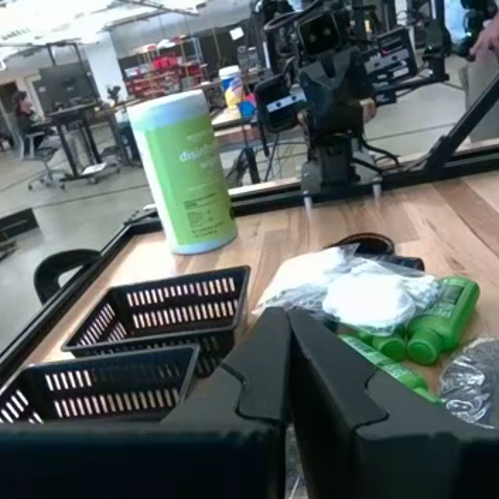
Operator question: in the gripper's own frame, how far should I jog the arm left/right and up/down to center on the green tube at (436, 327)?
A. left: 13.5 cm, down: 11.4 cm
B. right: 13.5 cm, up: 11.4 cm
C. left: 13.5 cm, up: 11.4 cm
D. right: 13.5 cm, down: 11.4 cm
D

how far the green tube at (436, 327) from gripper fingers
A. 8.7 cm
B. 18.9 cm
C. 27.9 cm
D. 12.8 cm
C

